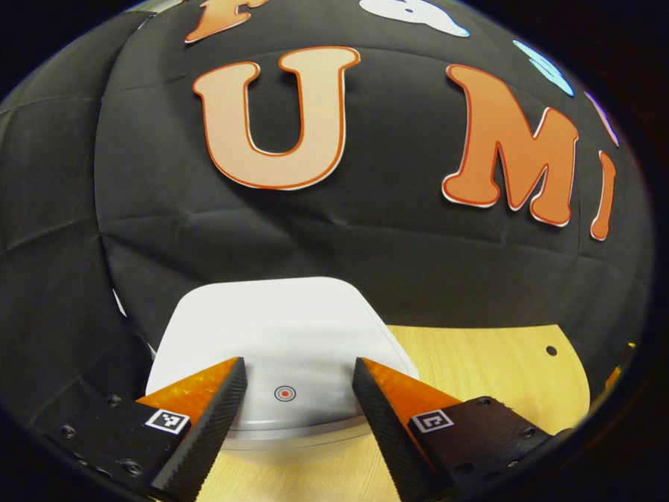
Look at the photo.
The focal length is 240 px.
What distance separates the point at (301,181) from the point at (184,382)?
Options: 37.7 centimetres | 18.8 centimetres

37.7 centimetres

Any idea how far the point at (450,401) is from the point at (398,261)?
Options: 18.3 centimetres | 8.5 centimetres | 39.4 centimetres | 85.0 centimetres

39.4 centimetres

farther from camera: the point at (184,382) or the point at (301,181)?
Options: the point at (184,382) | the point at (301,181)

the point at (301,181)

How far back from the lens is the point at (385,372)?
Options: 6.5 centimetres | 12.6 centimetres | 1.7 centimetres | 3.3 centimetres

12.6 centimetres

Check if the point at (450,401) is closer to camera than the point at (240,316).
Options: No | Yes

Yes

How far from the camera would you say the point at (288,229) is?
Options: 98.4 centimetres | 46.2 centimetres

46.2 centimetres

